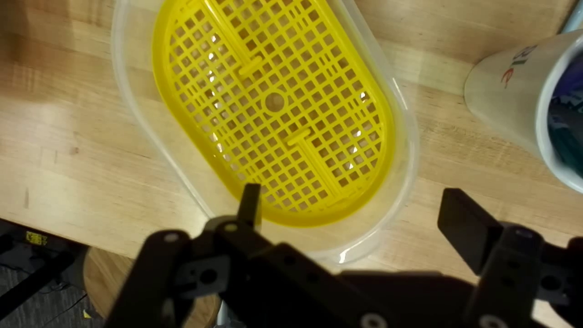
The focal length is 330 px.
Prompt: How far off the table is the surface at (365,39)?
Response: ~0.015 m

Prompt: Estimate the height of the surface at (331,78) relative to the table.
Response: ~0.015 m

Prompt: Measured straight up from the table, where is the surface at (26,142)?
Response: ~0.000 m

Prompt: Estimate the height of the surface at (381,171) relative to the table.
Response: ~0.022 m

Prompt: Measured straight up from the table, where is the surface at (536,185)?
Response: ~0.000 m

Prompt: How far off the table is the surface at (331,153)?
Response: ~0.017 m

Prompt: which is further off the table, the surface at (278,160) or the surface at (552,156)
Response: the surface at (552,156)

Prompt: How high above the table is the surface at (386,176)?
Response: ~0.029 m

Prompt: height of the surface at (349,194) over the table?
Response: ~0.019 m

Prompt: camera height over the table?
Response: ~0.303 m

